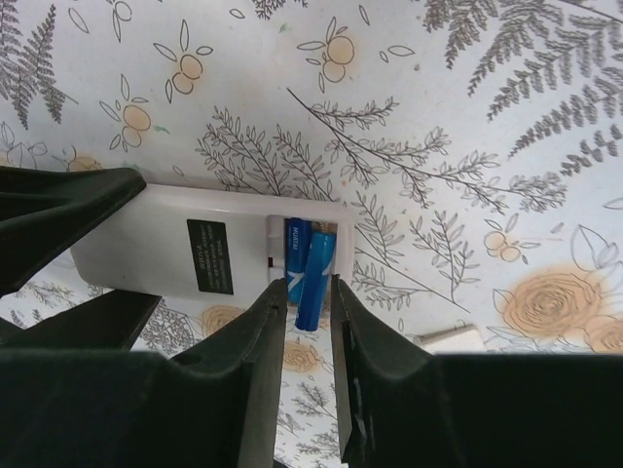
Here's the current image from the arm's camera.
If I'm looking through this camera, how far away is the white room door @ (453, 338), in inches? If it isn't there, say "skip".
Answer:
skip
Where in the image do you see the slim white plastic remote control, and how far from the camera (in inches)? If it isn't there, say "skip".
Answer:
(164, 249), 6.7 inches
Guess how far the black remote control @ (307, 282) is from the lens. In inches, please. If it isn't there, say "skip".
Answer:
skip
